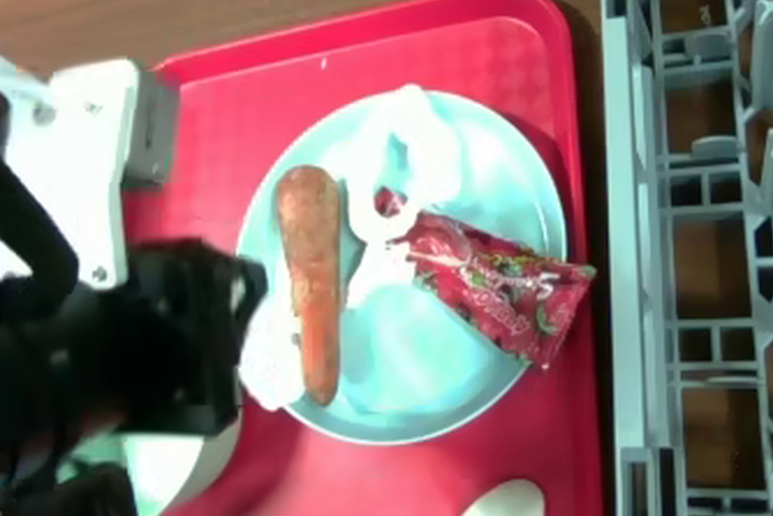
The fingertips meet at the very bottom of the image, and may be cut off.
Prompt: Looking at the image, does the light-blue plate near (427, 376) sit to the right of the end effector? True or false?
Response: false

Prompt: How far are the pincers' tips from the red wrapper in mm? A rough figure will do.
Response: 248 mm

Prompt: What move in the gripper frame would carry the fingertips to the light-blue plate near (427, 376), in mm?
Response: 15 mm to the left / 153 mm down / 240 mm forward

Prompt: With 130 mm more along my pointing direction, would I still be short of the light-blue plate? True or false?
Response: true

